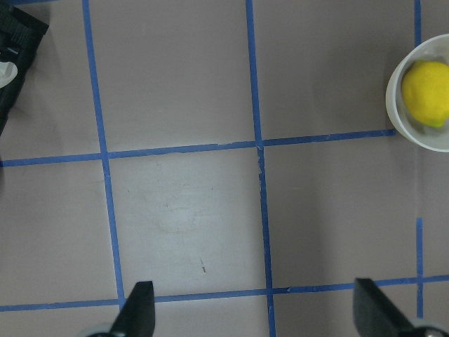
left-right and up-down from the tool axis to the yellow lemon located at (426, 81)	10.1 inches right, 5.7 inches up
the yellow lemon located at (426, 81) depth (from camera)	17.3 inches
